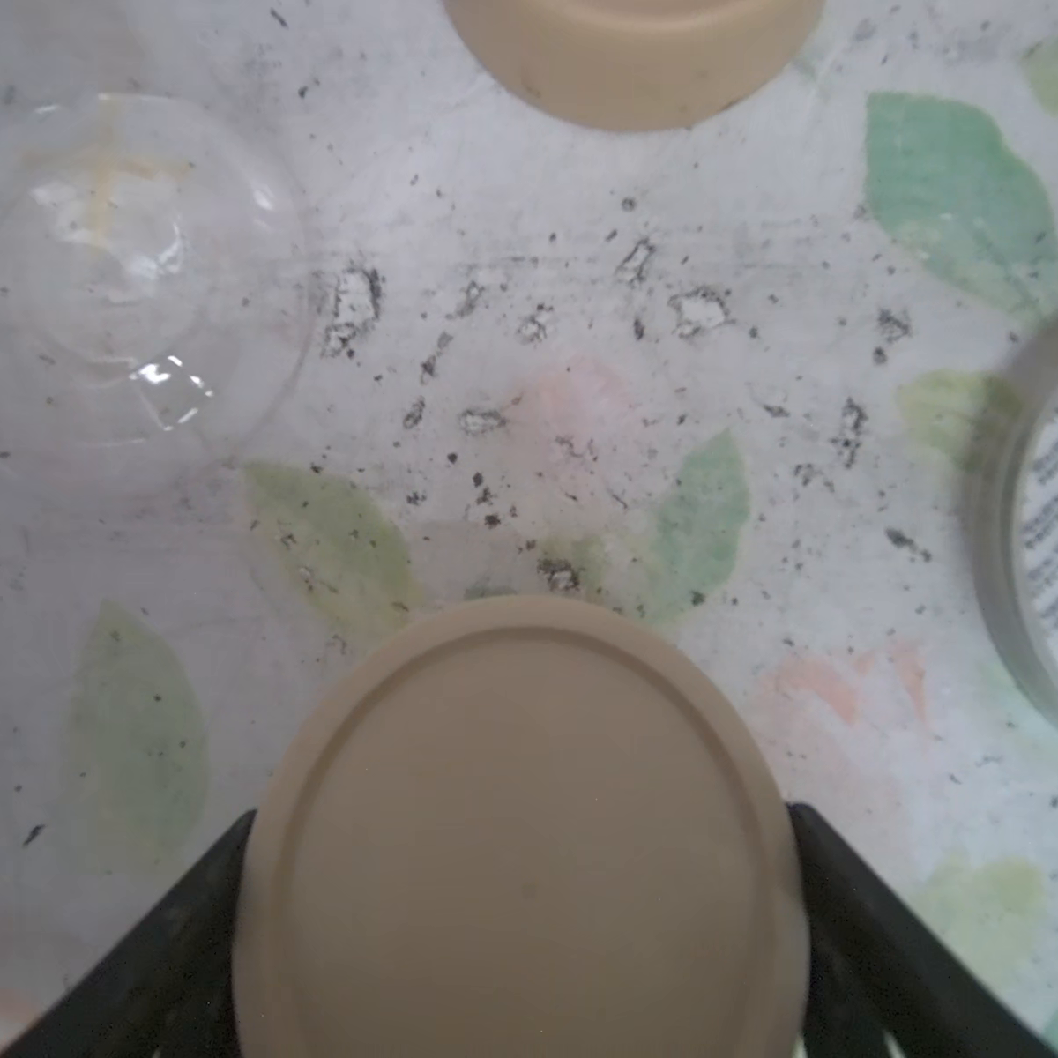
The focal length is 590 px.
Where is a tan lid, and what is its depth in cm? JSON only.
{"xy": [523, 879], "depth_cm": 7.8}
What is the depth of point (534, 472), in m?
0.109
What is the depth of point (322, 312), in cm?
11.3
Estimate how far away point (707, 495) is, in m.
0.108
